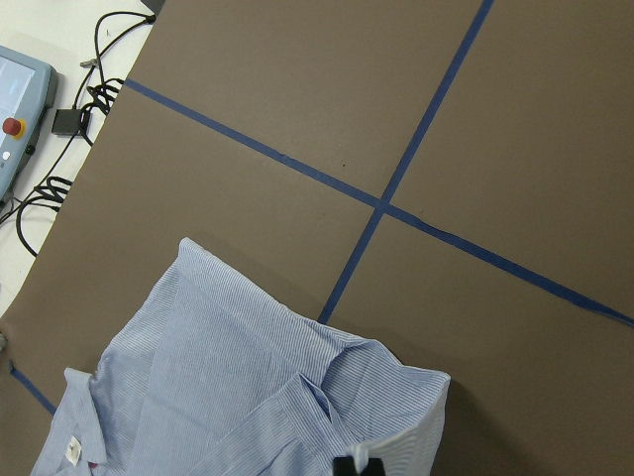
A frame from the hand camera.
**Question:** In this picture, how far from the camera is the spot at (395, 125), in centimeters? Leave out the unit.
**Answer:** 46.0

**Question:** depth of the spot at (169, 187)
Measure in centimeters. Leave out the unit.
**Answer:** 55.2

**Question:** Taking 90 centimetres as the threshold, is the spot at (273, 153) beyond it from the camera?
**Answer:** No.

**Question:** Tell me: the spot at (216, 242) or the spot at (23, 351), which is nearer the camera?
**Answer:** spot at (216, 242)

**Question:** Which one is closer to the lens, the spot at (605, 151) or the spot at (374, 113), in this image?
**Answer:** spot at (605, 151)

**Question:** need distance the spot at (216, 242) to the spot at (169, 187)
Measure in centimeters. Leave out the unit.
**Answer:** 9.9

